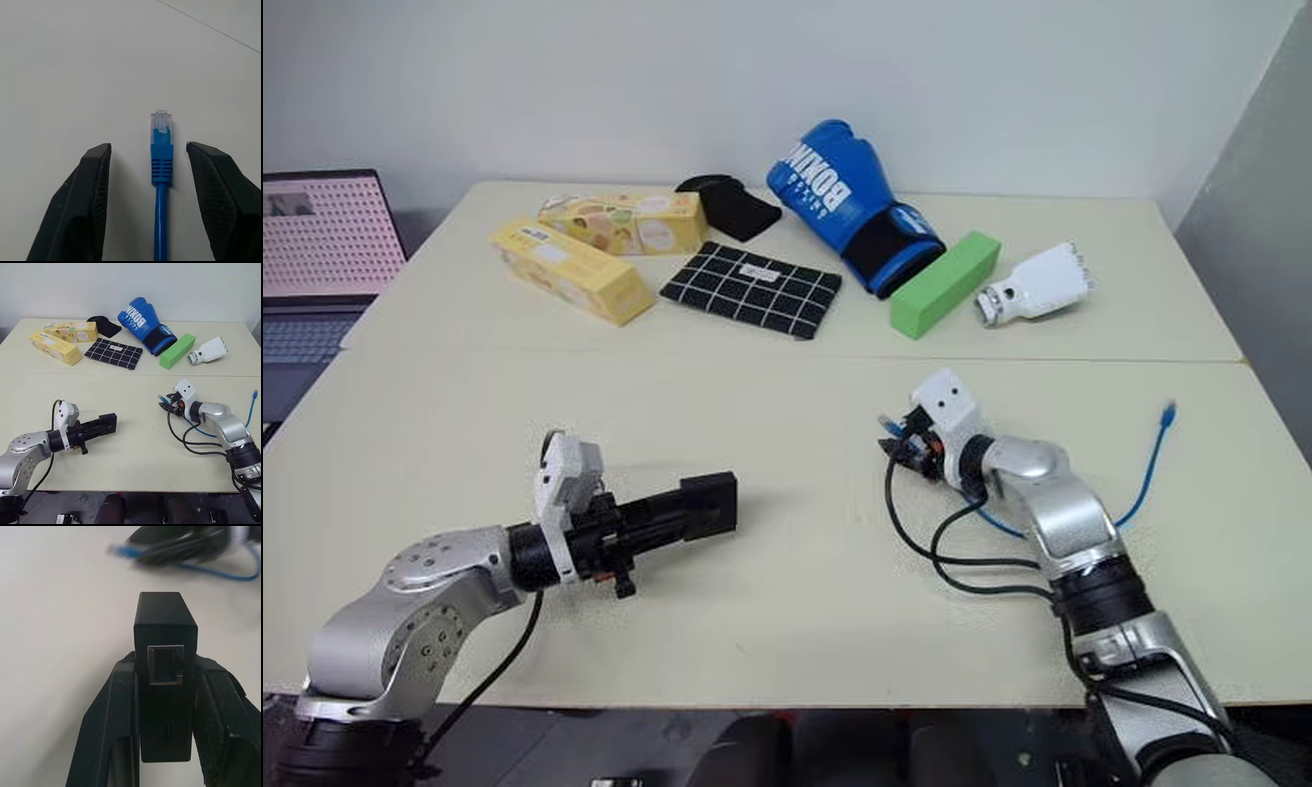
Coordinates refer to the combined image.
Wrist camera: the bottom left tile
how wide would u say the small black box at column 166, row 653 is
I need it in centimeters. 1.8 cm
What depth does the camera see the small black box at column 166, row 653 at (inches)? 3.1 in
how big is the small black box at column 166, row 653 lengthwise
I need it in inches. 2.8 in
